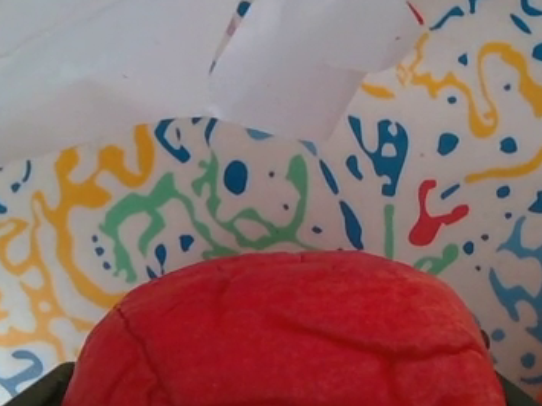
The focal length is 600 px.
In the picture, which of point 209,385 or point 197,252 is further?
point 197,252

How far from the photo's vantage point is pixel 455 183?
11.6 cm

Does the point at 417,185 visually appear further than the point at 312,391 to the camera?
Yes

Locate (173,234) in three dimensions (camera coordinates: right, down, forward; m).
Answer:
(-0.018, 0.006, 0.113)

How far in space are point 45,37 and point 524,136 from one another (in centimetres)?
9.2

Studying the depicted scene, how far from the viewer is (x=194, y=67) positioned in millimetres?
110

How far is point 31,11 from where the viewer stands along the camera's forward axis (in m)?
0.106

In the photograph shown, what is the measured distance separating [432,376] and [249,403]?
2.2 cm

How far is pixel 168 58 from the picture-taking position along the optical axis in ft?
0.358

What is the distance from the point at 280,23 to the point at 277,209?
3.5 cm

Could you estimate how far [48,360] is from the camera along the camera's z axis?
11.4 cm

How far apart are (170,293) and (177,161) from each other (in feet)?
0.122

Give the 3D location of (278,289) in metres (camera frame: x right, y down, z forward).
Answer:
(0.001, 0.011, 0.079)

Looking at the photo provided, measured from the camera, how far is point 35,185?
0.111 m

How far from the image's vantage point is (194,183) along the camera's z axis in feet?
0.371

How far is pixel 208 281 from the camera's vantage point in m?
0.082

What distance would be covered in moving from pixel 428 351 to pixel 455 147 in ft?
0.179

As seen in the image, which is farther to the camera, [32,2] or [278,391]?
[32,2]

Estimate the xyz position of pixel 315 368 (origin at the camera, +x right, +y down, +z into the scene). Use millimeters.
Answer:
(5, 19, 70)

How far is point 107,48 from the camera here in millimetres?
107
